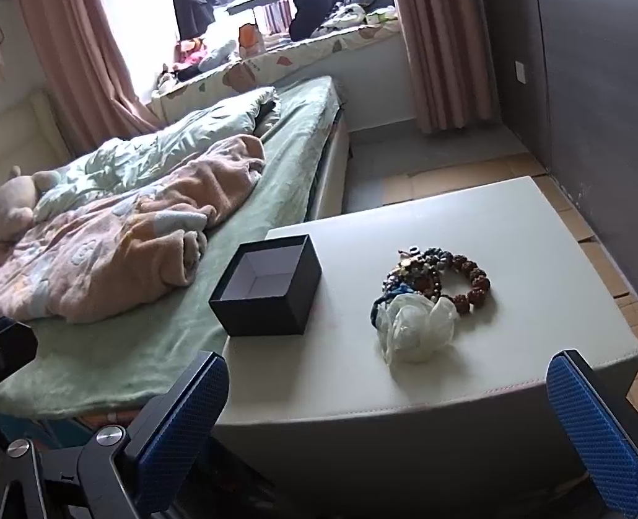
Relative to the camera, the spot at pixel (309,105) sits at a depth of 133 centimeters.
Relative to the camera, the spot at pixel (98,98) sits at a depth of 189 centimeters.
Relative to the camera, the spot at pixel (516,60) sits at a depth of 128 centimeters.
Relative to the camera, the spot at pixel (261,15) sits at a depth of 231 centimeters.
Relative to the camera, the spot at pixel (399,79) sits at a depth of 178 centimeters.
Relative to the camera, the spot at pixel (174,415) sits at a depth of 8 centimeters.
